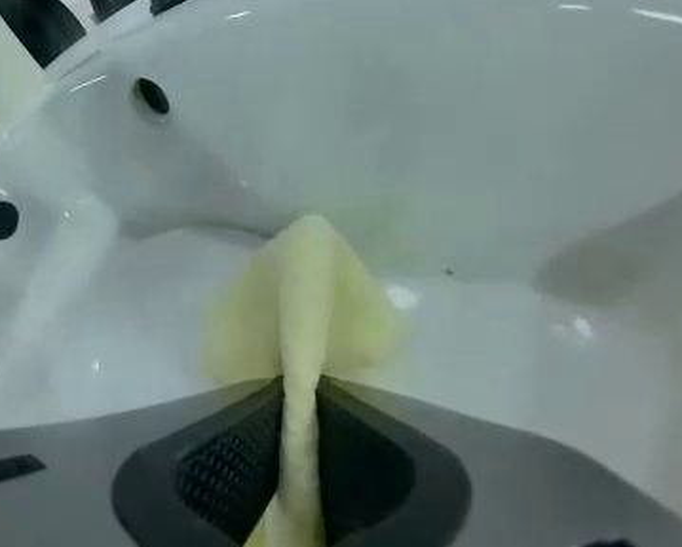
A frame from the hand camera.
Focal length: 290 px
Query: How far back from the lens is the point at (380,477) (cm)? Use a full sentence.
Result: The point at (380,477) sits 7.1 cm from the camera.
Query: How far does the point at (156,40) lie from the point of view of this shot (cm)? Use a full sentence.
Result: Along the camera's viewing axis, the point at (156,40) is 7.4 cm out.
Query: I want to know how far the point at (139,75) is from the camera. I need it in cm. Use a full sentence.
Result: The camera is separated from the point at (139,75) by 8.2 cm.
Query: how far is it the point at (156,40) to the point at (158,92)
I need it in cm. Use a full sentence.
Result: The real-world distance between the point at (156,40) and the point at (158,92) is approximately 2.2 cm.
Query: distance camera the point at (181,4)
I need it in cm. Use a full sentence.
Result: The point at (181,4) is at a depth of 7.7 cm.
